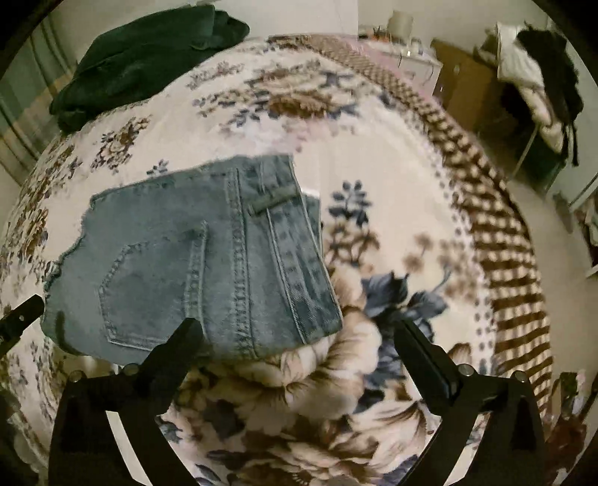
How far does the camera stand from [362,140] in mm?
360

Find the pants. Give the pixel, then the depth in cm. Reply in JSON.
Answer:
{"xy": [194, 261], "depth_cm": 20.3}

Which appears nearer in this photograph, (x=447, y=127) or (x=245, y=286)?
(x=245, y=286)

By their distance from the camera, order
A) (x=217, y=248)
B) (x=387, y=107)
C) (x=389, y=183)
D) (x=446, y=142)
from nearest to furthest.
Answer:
1. (x=217, y=248)
2. (x=389, y=183)
3. (x=446, y=142)
4. (x=387, y=107)

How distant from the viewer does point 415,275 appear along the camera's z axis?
254 millimetres

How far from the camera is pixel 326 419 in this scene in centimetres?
19.6

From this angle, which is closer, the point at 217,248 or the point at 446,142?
the point at 217,248

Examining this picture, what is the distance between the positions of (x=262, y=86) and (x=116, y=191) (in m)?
0.456

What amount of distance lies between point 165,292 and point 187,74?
0.893 m

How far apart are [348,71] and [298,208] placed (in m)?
0.614

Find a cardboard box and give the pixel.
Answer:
(467, 78)

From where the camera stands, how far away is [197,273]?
19.7cm

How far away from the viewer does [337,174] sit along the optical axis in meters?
0.327

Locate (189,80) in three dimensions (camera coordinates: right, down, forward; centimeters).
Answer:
(-38.2, -61.1, 57.3)

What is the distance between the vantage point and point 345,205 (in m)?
0.302

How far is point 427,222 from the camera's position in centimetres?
28.3

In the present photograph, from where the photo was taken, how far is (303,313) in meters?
0.176

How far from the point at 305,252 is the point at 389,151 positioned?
27.5 centimetres

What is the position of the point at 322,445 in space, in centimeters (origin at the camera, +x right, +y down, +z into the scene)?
(2.6, 20.5, 18.3)
